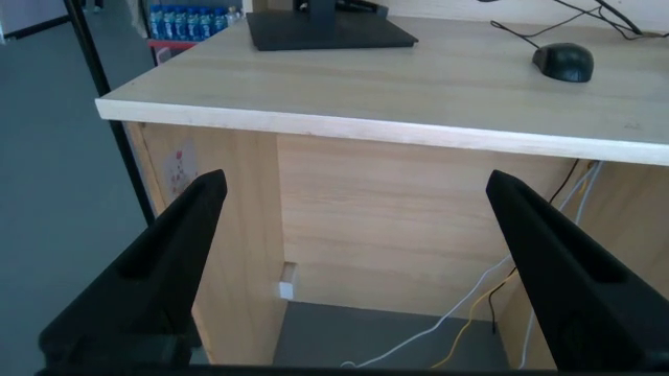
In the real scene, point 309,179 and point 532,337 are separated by 0.750 metres, point to point.
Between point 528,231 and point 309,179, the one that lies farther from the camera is point 309,179.
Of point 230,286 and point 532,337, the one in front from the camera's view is point 230,286.
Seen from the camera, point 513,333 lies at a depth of 1.012 metres.
